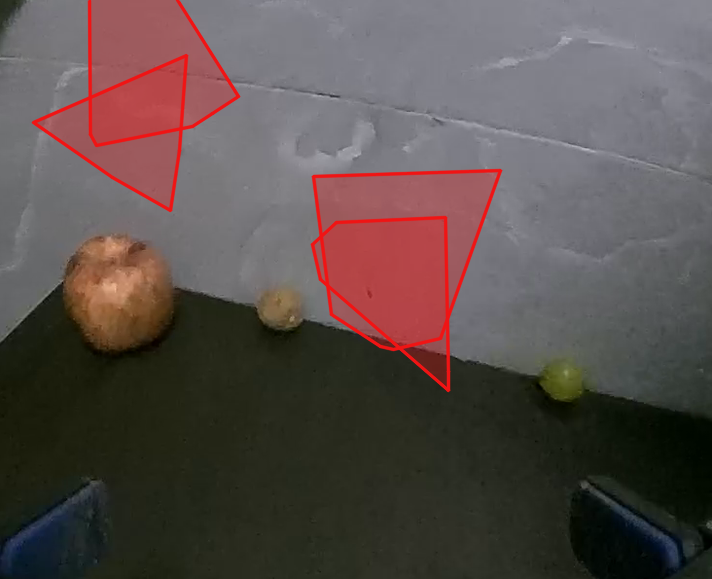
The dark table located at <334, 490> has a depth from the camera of 331 mm.
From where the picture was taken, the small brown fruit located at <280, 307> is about 408 mm away.
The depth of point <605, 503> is 120 mm.
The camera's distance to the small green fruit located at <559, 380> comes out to 386 mm.
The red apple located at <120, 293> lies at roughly 362 mm from the camera.
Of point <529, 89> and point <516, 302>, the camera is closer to point <529, 89>.
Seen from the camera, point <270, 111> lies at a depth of 367 mm.
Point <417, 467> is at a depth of 348 mm.
